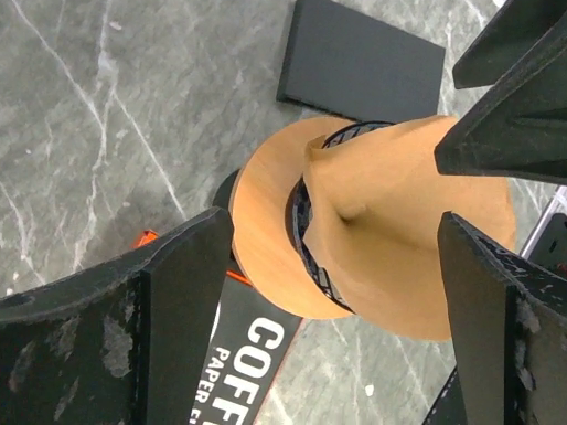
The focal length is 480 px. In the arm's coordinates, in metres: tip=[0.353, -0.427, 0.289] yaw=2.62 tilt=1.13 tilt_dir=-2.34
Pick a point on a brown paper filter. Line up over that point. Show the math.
Brown paper filter: at (382, 195)
Spot straight below the gripper: (188, 235)
Gap right in the picture ≈ 0.048 m
Gap up in the picture ≈ 0.015 m
Picture right, in the arm's axes = (cos(yaw), sin(yaw)) = (cos(2.62), sin(2.62)) = (-0.867, 0.498)
Picture up, in the arm's axes = (-sin(yaw), cos(yaw)) = (-0.498, -0.867)
Move = gap right · picture right + gap up · picture up = 0.048 · (-0.867, 0.498) + 0.015 · (-0.498, -0.867) = (-0.049, 0.011) m
Goal = tip + move = (0.353, -0.427) + (-0.049, 0.011) = (0.304, -0.416) m
Length of the move = √((-0.049)² + 0.011²) = 0.050 m
Lined up before moving (within 0.02 m)? 0.050 ≥ 0.02, so no
